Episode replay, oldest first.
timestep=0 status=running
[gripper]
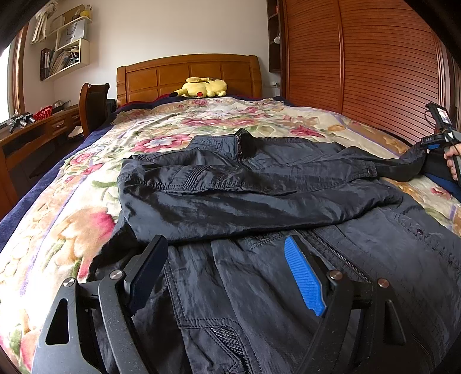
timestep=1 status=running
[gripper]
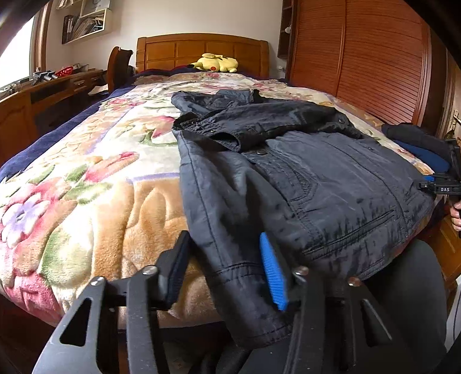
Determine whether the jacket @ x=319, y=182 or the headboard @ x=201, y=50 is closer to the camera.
The jacket.
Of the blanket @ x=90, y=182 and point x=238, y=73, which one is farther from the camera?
Point x=238, y=73.
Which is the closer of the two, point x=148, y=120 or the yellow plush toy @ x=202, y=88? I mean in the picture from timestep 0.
Point x=148, y=120.
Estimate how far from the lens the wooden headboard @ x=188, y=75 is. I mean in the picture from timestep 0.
Around 1475 millimetres.
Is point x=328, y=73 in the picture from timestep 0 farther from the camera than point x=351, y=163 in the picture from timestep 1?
Yes.
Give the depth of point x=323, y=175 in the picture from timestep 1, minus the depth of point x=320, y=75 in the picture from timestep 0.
-841 millimetres.
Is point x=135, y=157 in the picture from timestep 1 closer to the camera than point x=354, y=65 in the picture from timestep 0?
Yes.
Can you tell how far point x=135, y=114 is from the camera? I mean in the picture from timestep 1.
Around 427 millimetres.
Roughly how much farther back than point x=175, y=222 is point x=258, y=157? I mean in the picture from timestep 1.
Around 97 millimetres.
